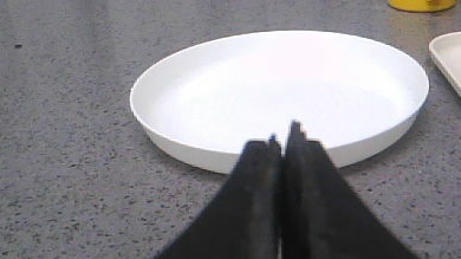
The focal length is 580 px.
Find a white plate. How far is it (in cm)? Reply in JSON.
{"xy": [279, 92], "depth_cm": 40.7}
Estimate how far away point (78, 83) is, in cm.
44.0
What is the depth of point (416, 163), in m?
0.308
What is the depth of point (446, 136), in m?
0.335
